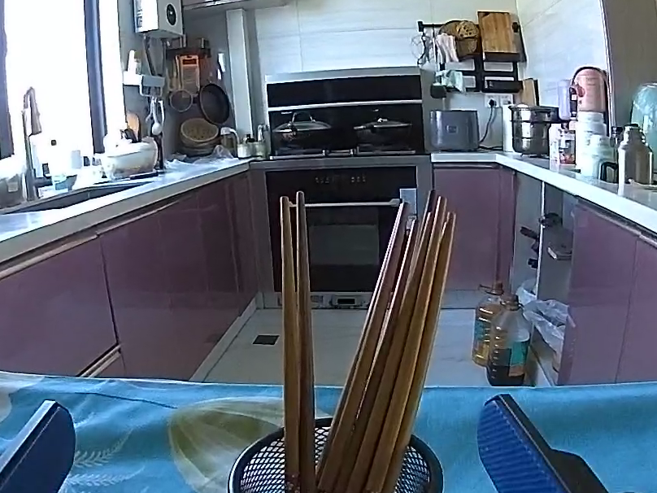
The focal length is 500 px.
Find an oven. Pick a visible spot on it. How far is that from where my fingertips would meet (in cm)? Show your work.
Where the fingertips would meet: pixel (276, 405), depth ≈ 12.9 cm
Oven: pixel (353, 198), depth ≈ 244.2 cm
Forward = object depth − fingertip depth = 244.2 − 12.9 = 231.3 cm
Right of the fingertips ≈ 39.9 cm
Down from the fingertips ≈ -38.1 cm
Straight-line distance = √(forward² + right² + down²) = √(231.3² + 39.9² + (-38.1)²) = 237.8 cm
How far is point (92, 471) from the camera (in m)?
0.348
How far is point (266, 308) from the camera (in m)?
2.678
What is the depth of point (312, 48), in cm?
279.6
